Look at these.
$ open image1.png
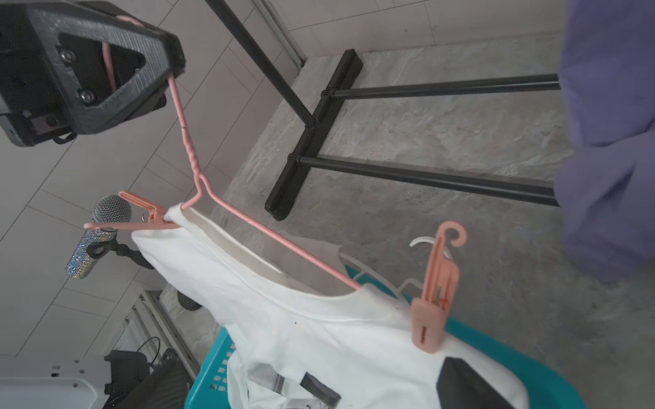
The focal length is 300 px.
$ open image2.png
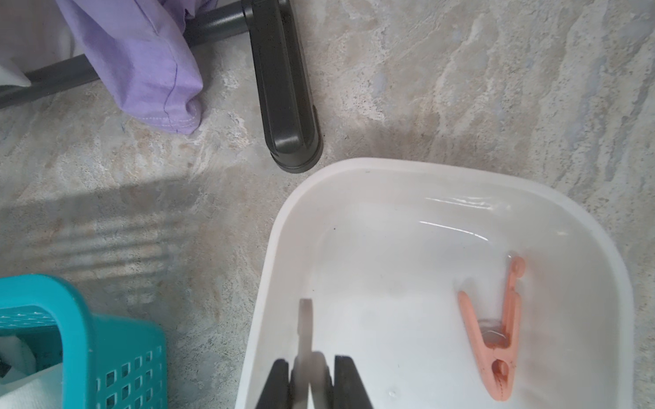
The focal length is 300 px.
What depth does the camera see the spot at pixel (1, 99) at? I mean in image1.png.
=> 165 millimetres
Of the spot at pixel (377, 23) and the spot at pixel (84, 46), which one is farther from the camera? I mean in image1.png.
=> The spot at pixel (377, 23)
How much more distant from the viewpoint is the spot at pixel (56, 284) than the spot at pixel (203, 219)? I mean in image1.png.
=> 353 millimetres
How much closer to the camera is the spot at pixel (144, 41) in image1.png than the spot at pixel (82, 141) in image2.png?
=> 110 millimetres
